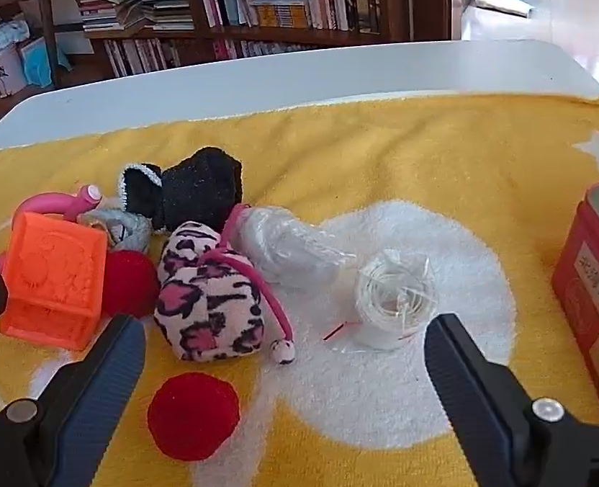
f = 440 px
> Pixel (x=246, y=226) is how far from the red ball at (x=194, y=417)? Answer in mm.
The distance is about 104 millimeters.
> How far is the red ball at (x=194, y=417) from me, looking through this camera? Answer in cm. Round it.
Close to 16 centimeters.
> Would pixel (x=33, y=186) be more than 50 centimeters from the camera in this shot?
no
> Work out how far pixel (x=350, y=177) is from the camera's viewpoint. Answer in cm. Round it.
Its depth is about 31 centimeters.
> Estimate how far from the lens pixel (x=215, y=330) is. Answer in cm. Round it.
Its depth is about 19 centimeters.
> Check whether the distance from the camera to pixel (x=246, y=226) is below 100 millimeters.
no
